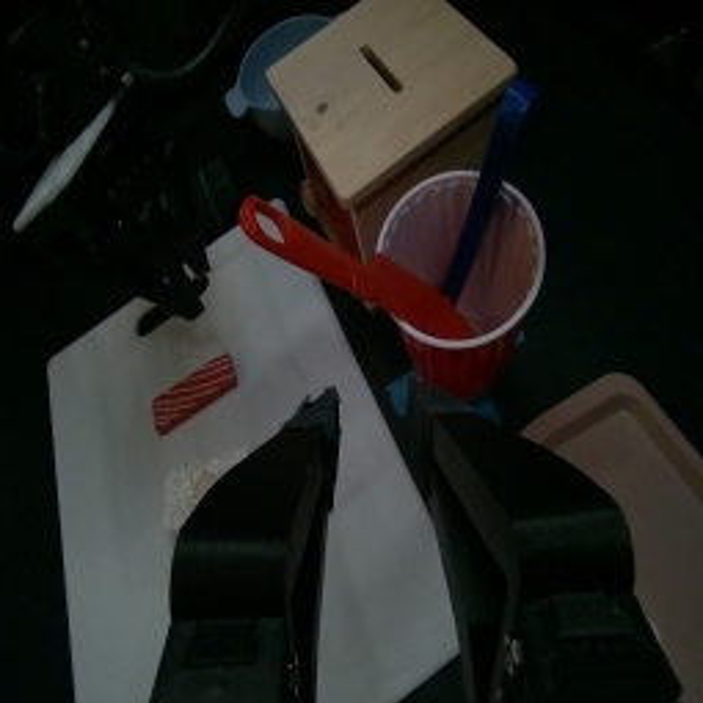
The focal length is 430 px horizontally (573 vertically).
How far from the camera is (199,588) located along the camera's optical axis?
7.0cm

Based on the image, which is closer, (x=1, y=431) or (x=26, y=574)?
(x=26, y=574)

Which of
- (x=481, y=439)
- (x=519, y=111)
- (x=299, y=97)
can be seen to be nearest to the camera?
(x=481, y=439)

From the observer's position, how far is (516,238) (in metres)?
0.263

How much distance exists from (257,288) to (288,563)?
13.93 inches

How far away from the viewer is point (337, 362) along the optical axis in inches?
14.08

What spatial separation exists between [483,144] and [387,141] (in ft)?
0.261

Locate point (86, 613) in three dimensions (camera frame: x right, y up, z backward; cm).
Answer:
(-19.8, -14.7, -32.1)

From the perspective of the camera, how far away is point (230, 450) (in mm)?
347

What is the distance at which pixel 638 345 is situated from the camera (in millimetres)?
306

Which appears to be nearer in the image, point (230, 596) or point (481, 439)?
point (230, 596)

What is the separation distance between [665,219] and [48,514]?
0.541 m

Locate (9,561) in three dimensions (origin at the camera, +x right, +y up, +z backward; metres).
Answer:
(-0.281, -0.129, -0.352)

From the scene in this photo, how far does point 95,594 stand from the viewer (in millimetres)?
325

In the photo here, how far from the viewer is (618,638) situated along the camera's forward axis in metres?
0.066

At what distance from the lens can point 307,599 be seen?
0.104m

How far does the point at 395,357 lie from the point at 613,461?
15.9 cm

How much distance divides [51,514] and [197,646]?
1.245ft

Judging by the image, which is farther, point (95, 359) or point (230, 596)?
point (95, 359)

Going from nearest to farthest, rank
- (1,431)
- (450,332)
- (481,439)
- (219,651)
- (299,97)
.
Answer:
(219,651) < (481,439) < (450,332) < (299,97) < (1,431)

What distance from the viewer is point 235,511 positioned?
0.257 feet

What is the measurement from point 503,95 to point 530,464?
0.889 feet

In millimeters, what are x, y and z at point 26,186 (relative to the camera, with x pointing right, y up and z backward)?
(-433, 165, -571)
